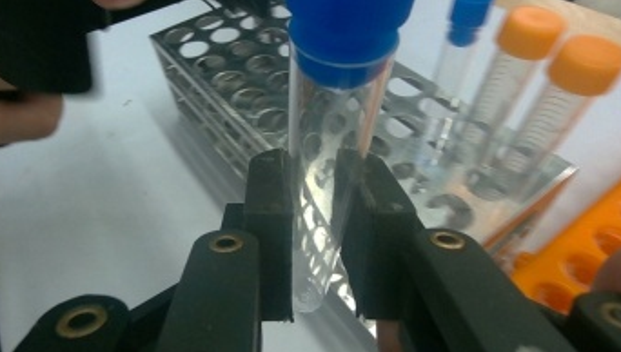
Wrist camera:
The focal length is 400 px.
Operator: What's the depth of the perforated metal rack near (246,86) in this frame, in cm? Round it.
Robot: ~22 cm
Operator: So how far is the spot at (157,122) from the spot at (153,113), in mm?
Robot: ~13 mm
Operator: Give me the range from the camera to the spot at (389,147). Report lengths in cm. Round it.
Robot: ~19 cm
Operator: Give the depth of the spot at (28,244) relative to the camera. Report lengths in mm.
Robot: ~242 mm
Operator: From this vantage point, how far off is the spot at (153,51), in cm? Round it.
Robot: ~39 cm
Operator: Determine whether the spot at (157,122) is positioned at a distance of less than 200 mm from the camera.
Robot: no
